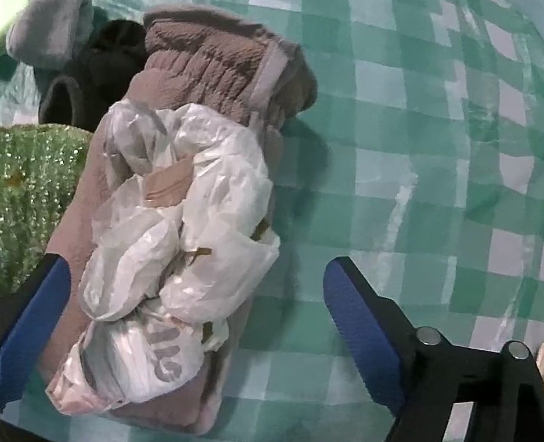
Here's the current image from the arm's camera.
Query: distance from camera to the spot at x=68, y=73? Report lengths in centimeters. Number only.
Result: 13.6
Query: From the camera's point of view, which is nearer: the spot at x=329, y=339 or the spot at x=71, y=62?
Result: spot at x=71, y=62
Query: Which of these is closer to the viewer: the spot at x=87, y=136 or the spot at x=321, y=225?
Result: spot at x=87, y=136
